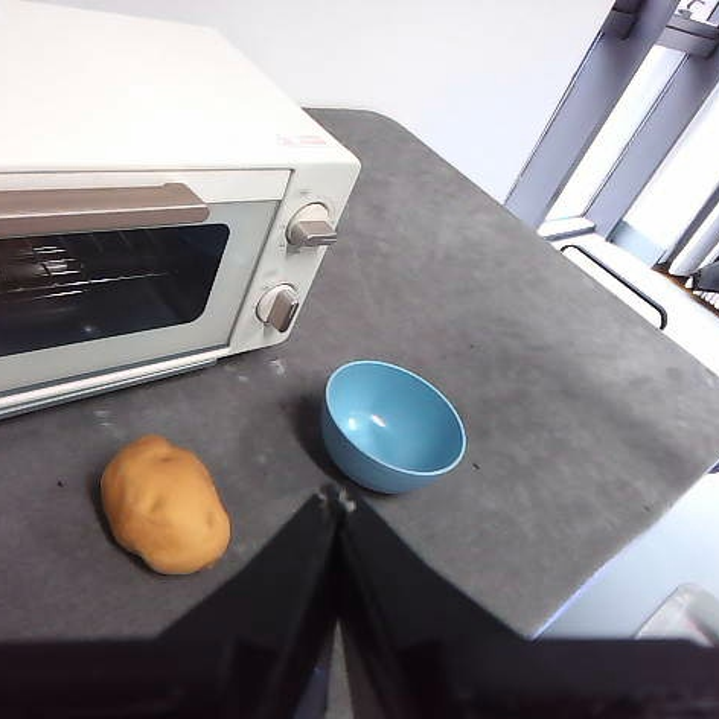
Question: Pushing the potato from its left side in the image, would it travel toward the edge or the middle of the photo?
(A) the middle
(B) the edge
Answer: A

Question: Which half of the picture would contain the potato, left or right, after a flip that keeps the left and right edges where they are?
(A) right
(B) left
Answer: B

